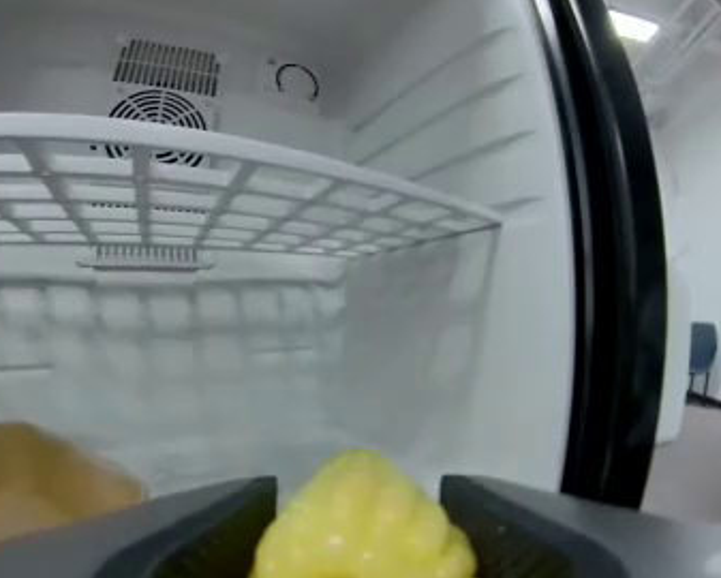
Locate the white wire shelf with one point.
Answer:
(112, 180)

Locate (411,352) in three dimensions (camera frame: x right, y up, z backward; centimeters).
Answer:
(3.9, -4.8, -24.0)

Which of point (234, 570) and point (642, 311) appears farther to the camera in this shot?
point (642, 311)

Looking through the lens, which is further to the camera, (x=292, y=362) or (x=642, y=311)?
(x=292, y=362)

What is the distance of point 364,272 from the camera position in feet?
0.96

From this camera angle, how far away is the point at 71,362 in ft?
0.60

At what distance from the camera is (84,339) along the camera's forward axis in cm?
19.0

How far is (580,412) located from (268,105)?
0.35 metres

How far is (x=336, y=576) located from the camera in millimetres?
70

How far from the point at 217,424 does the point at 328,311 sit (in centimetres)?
14.5

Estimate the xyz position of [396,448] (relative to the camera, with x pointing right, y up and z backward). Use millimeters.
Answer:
(31, -132, -246)

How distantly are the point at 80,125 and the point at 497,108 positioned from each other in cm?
21.4

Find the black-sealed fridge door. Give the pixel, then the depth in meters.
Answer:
[604,223], 0.151 meters

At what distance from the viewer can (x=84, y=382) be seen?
0.610 ft

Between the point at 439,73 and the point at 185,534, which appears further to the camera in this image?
the point at 439,73

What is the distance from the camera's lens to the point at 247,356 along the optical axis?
0.26 meters

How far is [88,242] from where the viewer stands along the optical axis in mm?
186

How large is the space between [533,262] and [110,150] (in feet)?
0.98

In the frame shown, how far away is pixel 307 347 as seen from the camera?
29.4 centimetres
